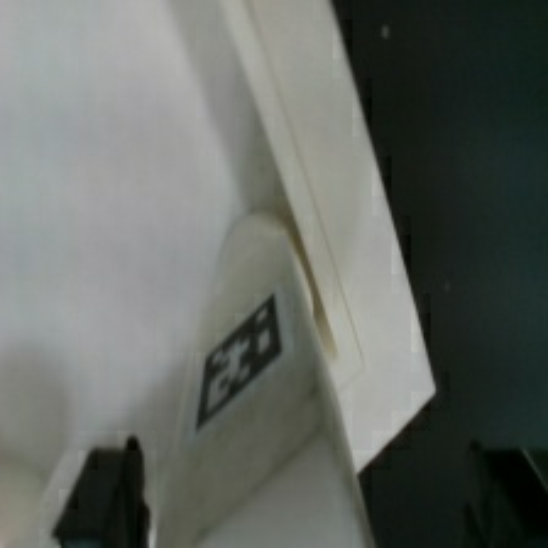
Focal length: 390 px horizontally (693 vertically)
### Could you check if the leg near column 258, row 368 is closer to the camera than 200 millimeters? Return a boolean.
true

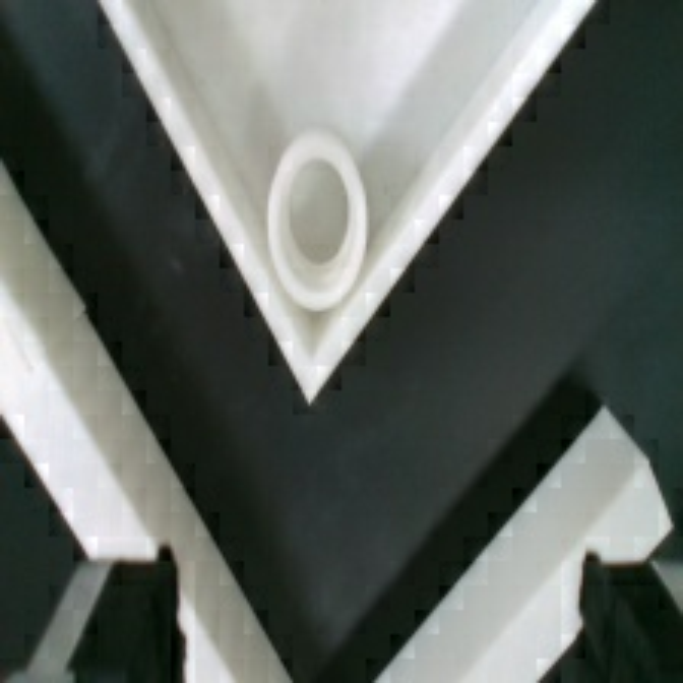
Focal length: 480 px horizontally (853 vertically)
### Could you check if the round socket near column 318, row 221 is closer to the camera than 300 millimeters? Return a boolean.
true

